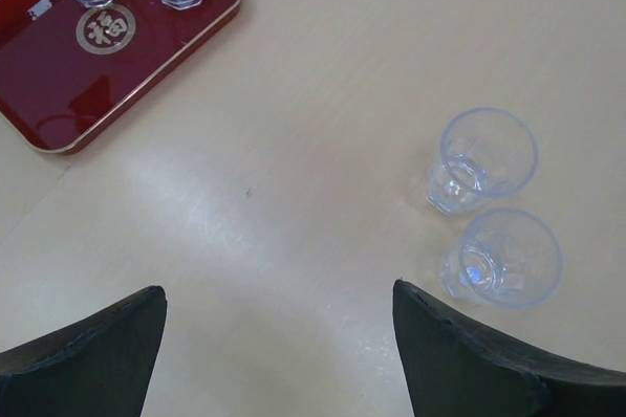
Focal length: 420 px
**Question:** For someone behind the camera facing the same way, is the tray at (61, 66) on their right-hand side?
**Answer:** no

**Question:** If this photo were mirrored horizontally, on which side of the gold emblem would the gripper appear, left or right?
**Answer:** left

